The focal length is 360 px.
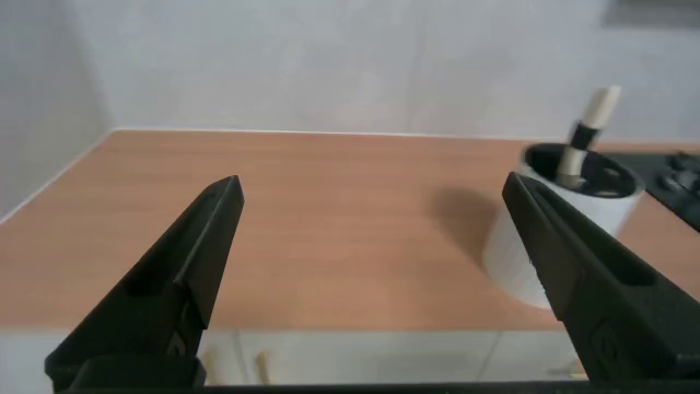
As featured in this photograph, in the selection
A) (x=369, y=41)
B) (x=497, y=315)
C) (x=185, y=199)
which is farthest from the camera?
(x=369, y=41)

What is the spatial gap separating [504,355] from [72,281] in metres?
0.656

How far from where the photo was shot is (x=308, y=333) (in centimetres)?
46.7

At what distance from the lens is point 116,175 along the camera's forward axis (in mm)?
710

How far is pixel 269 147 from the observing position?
83.2 cm

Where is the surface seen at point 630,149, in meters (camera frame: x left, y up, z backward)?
(-0.751, 0.141, -0.943)

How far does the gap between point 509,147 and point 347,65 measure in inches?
17.95

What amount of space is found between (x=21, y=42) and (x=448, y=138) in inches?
35.34

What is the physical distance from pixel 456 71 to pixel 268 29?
43.9 cm

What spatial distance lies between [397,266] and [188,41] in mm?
654

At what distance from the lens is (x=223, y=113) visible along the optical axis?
87.9 cm

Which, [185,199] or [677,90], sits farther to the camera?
[677,90]

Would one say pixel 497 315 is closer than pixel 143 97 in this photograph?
Yes

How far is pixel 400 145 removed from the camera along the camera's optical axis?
2.895ft

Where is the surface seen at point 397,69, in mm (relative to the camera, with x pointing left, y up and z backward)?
(-113, 309, -831)

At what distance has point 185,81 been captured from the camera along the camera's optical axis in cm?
82.5

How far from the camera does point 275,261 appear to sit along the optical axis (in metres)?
0.551

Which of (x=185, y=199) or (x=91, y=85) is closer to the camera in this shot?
(x=185, y=199)

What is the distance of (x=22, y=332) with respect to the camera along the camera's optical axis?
45.2 centimetres

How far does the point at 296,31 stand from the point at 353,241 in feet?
1.584

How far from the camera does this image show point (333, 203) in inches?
26.59

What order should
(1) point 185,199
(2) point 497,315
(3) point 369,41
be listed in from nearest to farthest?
(2) point 497,315 → (1) point 185,199 → (3) point 369,41

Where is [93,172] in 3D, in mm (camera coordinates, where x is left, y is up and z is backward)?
(514, 60, -713)
